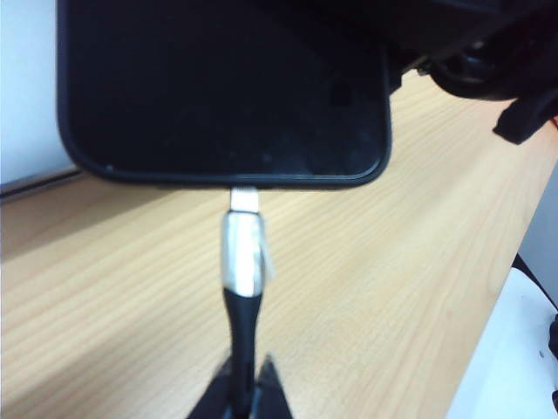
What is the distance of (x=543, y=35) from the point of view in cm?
10.7

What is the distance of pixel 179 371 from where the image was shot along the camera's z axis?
0.496 feet

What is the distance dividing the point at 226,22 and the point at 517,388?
30.3 cm

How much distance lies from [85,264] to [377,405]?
0.151 m

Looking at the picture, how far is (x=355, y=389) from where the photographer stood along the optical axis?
194mm

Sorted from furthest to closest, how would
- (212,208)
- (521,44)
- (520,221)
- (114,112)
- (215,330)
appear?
(520,221), (212,208), (215,330), (521,44), (114,112)

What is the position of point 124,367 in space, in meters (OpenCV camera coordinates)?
(-0.058, 0.056, 0.141)

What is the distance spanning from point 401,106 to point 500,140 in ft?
0.639

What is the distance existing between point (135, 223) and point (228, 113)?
9.7 cm

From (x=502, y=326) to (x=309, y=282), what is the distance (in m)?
0.184

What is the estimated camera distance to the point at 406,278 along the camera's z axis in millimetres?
258

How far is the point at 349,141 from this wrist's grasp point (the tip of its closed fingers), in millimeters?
61

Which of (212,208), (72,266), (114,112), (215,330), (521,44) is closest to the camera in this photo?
(114,112)

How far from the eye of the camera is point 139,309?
6.04 inches

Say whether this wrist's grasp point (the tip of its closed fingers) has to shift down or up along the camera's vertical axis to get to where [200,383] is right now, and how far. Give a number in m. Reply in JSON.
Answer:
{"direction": "down", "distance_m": 0.029}

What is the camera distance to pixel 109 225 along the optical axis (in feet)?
0.530

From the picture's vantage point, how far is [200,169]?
87 mm

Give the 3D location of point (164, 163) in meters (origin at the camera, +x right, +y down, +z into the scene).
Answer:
(-0.026, -0.010, 0.084)

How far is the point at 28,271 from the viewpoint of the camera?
13.8 cm

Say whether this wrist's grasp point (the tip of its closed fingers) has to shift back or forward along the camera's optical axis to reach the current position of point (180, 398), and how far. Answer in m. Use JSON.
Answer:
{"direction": "forward", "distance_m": 0.052}

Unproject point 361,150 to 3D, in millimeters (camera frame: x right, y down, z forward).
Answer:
(19, -15, 101)

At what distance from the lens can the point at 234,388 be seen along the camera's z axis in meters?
0.081

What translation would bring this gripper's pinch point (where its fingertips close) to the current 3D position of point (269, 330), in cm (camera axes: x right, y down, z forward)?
(0.2, 1.7, 8.7)

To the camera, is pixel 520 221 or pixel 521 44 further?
pixel 520 221

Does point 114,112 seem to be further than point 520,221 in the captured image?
No

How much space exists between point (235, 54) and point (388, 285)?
0.189 metres

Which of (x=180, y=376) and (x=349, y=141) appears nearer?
(x=349, y=141)
